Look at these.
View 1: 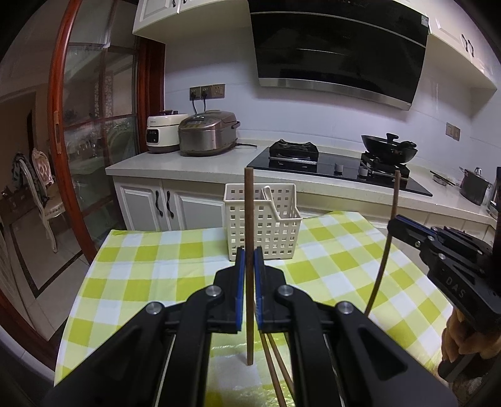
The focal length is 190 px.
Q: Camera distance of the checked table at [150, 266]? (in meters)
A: 0.371
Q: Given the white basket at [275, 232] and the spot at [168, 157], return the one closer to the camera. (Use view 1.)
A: white basket at [275, 232]
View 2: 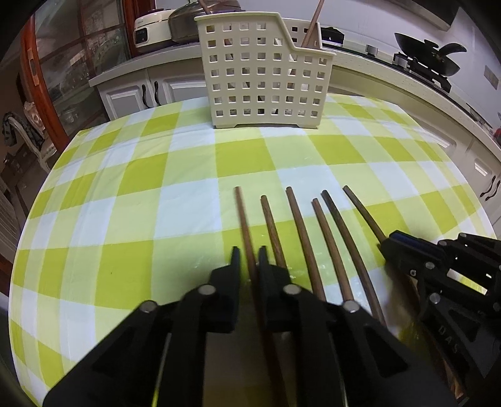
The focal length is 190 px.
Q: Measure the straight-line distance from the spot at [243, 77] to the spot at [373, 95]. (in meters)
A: 0.397
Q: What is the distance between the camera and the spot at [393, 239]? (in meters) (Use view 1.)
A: 0.606
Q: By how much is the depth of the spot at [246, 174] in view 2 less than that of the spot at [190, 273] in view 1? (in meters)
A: 0.185
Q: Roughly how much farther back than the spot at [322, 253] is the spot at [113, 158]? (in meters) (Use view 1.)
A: 0.592
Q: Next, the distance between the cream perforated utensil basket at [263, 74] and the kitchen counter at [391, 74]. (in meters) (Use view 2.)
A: 0.375
